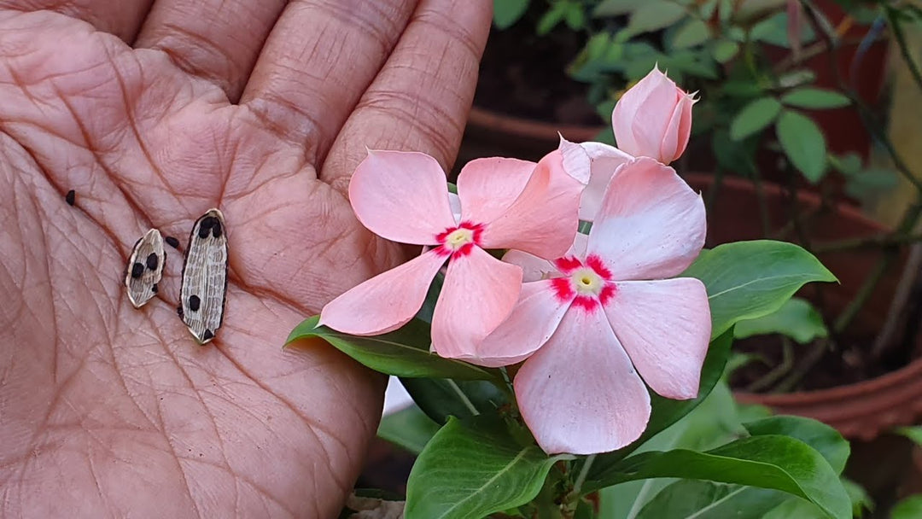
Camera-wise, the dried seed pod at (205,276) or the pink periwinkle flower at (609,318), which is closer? the pink periwinkle flower
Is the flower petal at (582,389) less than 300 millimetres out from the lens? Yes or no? yes
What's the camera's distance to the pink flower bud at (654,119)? 213 millimetres
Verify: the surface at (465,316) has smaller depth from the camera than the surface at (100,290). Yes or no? yes
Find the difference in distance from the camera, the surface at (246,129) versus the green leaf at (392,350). 56 millimetres
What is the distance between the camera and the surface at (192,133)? 275 millimetres
